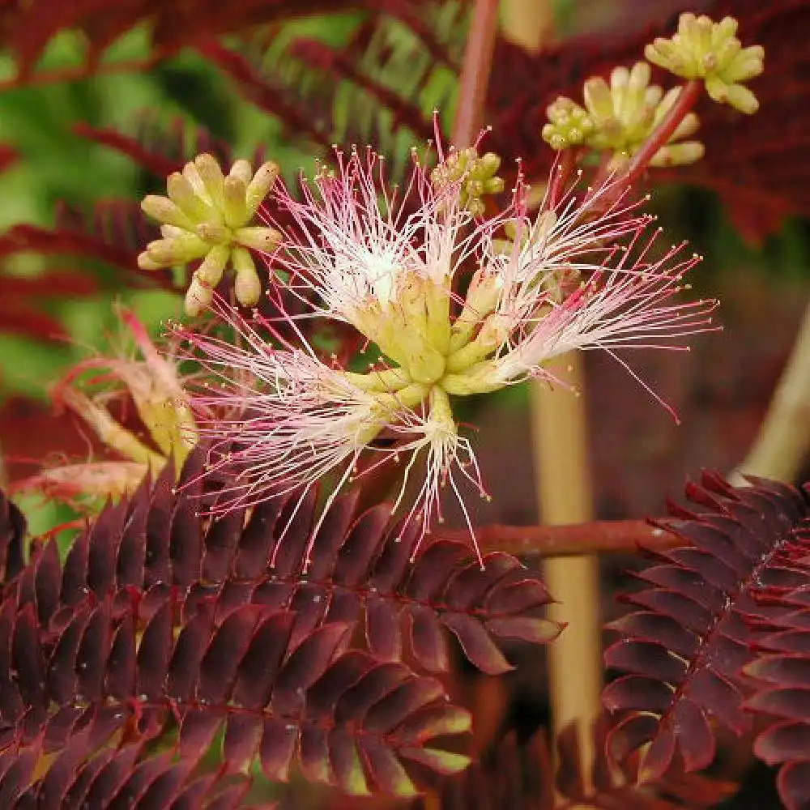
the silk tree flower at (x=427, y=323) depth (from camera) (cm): 20.3
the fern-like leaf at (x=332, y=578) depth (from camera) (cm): 20.0
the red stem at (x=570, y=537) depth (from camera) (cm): 21.2
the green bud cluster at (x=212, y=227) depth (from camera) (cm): 20.5
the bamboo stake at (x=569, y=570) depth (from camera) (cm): 30.8
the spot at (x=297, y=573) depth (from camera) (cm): 20.1
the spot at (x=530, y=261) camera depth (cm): 20.8
